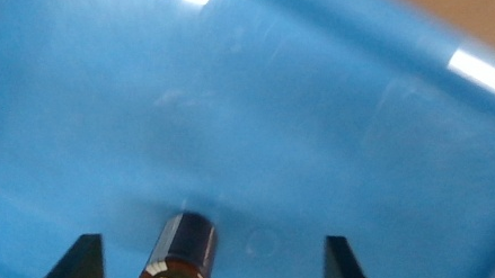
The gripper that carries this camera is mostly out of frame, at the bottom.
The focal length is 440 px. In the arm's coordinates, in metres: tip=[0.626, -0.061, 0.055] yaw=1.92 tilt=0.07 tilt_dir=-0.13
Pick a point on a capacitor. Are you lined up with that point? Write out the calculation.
Capacitor: at (178, 266)
Where the gripper would land: (223, 206)
Error right in the image: about -0.015 m
Error up in the image: about -0.006 m
Image right, in the arm's axes = (cos(yaw), sin(yaw)) = (cos(1.92), sin(1.92)) = (-0.342, 0.940)
Image up, in the arm's axes = (-sin(yaw), cos(yaw)) = (-0.940, -0.342)
Move = error right * image right + error up * image up = -0.015 * (-0.342, 0.940) + (-0.006) * (-0.940, -0.342) = (0.011, -0.012) m
Target = tip + move = (0.626, -0.061) + (0.011, -0.012) = (0.637, -0.073) m
Length of the move = sqrt(0.011^2 + (-0.012)^2) = 0.016 m
Lined up (within 0.02 m)? 0.016 < 0.02, so yes
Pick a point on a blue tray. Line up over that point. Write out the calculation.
Blue tray: at (12, 7)
Where the gripper would land: (223, 206)
Error right in the image: about -0.098 m
Error up in the image: about 0.100 m
Image right, in the arm's axes = (cos(yaw), sin(yaw)) = (cos(1.92), sin(1.92)) = (-0.342, 0.940)
Image up, in the arm's axes = (-sin(yaw), cos(yaw)) = (-0.940, -0.342)
Move = error right * image right + error up * image up = -0.098 * (-0.342, 0.940) + 0.100 * (-0.940, -0.342) = (-0.060, -0.126) m
Target = tip + move = (0.626, -0.061) + (-0.060, -0.126) = (0.566, -0.187) m
Length of the move = sqrt((-0.060)^2 + (-0.126)^2) = 0.140 m
Lined up already (within 0.02 m)? 0.140 >= 0.02, so no
